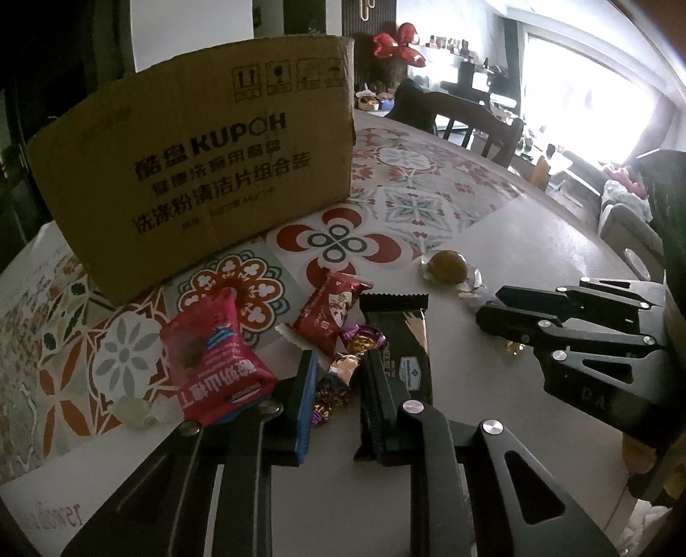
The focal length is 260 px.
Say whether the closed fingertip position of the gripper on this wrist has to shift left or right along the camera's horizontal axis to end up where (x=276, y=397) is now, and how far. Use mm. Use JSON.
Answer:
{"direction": "left", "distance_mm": 22}

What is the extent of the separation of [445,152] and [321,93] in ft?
0.920

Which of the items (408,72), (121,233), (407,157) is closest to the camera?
(121,233)

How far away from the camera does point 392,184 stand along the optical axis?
266 millimetres

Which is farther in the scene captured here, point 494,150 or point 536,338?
point 494,150

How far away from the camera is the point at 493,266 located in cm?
18.7

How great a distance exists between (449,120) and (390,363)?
64.0 centimetres

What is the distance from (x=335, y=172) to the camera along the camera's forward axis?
0.204m

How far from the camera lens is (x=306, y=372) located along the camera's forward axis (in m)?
0.097

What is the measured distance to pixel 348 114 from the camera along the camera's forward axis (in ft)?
0.555

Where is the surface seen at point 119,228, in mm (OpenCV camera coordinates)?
(-141, -40, 122)

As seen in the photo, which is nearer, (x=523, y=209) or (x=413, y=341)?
(x=413, y=341)

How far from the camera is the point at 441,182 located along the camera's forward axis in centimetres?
27.6

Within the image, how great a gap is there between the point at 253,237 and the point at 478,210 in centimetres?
22.4

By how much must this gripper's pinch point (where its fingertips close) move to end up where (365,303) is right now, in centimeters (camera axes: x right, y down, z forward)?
(1.5, -2.8, 1.9)

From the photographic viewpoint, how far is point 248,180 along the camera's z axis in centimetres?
16.4

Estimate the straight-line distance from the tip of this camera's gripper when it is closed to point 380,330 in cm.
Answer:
2.7

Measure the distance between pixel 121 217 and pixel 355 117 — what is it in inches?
19.45

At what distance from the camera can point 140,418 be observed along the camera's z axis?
108 mm

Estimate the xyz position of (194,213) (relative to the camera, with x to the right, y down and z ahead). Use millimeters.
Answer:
(-98, -53, 154)

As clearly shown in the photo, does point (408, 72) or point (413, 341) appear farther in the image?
point (408, 72)

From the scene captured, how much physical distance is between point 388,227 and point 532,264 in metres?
0.138

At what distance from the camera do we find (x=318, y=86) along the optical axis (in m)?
0.140

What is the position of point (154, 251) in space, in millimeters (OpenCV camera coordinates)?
(-130, -28, 150)

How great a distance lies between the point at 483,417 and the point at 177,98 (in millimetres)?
243

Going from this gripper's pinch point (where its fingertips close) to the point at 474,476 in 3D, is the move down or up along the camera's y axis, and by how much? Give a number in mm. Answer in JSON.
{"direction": "down", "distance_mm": 19}

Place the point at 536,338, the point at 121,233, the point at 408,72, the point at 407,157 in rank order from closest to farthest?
the point at 536,338 < the point at 121,233 < the point at 407,157 < the point at 408,72
